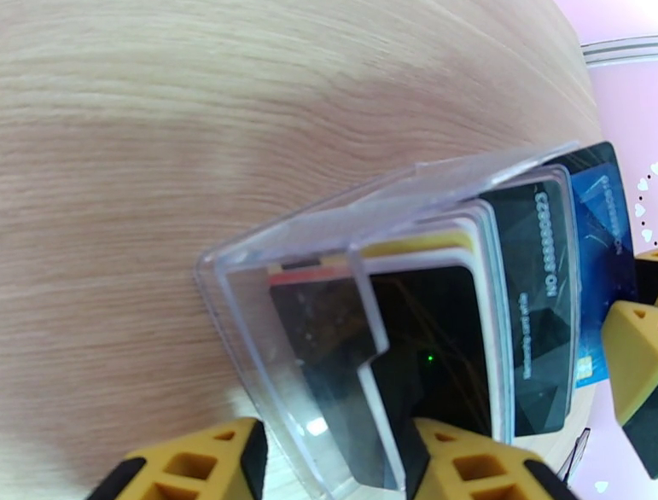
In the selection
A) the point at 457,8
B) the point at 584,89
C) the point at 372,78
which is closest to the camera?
the point at 372,78

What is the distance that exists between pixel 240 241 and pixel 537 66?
28.9 cm

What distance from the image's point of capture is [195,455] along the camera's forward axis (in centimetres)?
6.6

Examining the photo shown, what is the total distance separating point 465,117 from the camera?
6.32 inches

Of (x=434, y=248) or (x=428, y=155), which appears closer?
(x=434, y=248)

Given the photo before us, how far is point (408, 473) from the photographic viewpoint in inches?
2.85

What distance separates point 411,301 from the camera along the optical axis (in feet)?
0.232

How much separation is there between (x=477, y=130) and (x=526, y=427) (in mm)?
142

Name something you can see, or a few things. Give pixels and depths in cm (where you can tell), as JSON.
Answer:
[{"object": "dark card", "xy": [532, 298]}, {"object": "blue card", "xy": [604, 247], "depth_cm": 8.9}]

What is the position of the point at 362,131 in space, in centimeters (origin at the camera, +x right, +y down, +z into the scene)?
(1.2, -4.2, 12.2)

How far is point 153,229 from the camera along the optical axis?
0.083 metres

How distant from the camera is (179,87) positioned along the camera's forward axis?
0.085 metres

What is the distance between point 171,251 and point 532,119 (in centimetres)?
24.9

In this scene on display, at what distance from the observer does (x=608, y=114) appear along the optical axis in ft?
1.480

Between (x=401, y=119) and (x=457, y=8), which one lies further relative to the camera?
(x=457, y=8)

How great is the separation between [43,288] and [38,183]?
26 millimetres

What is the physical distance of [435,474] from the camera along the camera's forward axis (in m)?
0.060

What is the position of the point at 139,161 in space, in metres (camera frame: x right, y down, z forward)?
(-0.048, -0.023, 0.080)
